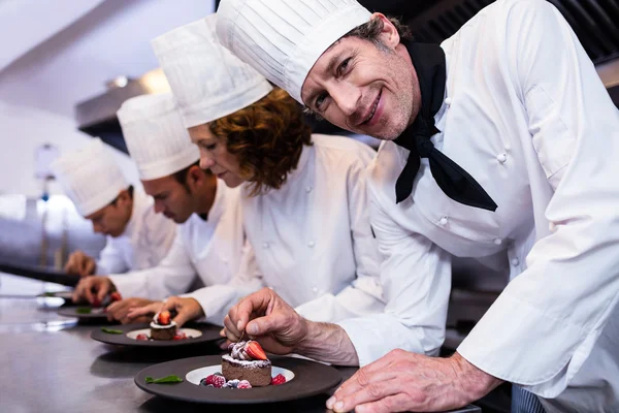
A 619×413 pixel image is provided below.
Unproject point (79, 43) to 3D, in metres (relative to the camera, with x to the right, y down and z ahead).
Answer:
(-2.39, -1.69, 6.25)

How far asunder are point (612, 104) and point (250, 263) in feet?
5.59

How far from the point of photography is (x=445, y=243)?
1.57 m

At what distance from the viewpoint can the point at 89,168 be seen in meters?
3.65

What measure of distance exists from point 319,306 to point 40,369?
2.53 ft

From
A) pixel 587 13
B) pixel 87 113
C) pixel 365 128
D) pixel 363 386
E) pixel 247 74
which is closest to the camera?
pixel 363 386

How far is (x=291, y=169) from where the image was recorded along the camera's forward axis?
212 centimetres

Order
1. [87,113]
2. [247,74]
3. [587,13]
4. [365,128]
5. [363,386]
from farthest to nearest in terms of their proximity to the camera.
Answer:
[87,113] > [247,74] > [587,13] > [365,128] > [363,386]

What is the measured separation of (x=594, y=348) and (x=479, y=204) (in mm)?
383

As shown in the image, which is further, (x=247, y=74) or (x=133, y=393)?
(x=247, y=74)

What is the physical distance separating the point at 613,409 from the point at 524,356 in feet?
1.13

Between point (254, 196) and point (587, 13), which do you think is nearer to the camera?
point (587, 13)

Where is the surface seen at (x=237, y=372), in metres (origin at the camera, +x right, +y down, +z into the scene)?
(-0.14, 0.32, 1.17)

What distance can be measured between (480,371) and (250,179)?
1211mm

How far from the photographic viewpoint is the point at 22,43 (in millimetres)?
5996

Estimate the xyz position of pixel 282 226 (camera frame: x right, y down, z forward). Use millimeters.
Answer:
(-98, 72, 2148)

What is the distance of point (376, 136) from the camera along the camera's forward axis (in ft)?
4.62

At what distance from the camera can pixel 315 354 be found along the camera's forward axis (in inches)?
56.7

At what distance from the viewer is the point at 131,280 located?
3.00 m

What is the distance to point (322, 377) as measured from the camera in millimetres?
1164

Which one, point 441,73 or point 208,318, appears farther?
point 208,318

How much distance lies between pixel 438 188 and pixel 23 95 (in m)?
6.62

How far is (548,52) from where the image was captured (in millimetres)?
1184
